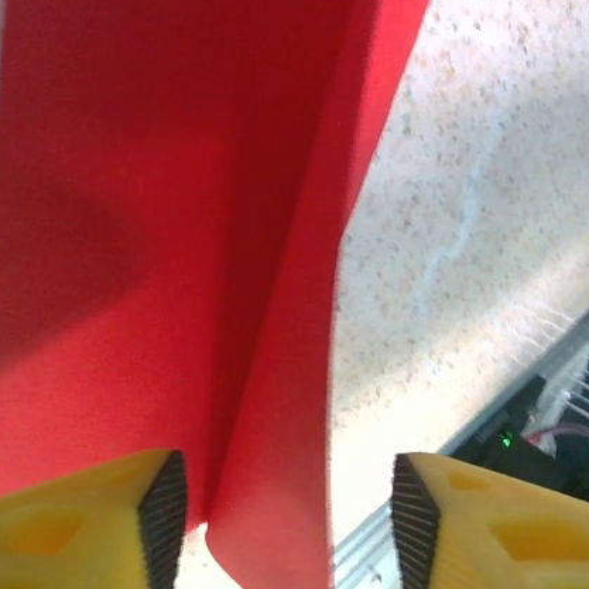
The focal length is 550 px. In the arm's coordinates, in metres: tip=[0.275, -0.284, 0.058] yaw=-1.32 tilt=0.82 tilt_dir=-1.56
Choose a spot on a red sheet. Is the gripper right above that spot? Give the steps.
Red sheet: pixel (198, 86)
Spot straight below the gripper: (130, 338)
Error right in the image: about 0.024 m
Error up in the image: about 0.050 m
Image right, in the arm's axes = (cos(yaw), sin(yaw)) = (cos(-1.32), sin(-1.32)) = (0.248, -0.969)
Image up, in the arm's axes = (-sin(yaw), cos(yaw)) = (0.969, 0.248)
Move = error right * image right + error up * image up = 0.024 * (0.248, -0.969) + 0.050 * (0.969, 0.248) = (0.054, -0.011) m
Goal = tip + move = (0.275, -0.284) + (0.054, -0.011) = (0.329, -0.295) m
Length of the move = sqrt(0.054^2 + (-0.011)^2) = 0.055 m
Lined up (within 0.02 m)? 0.055 >= 0.02, so no
